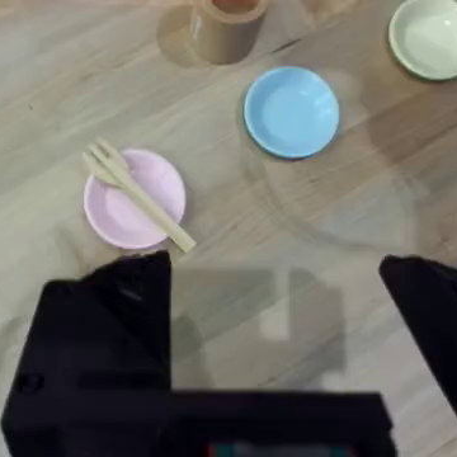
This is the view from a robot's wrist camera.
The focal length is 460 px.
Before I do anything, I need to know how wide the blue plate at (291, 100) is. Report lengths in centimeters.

7.9

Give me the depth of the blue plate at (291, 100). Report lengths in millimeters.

389

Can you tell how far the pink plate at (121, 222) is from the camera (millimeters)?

363

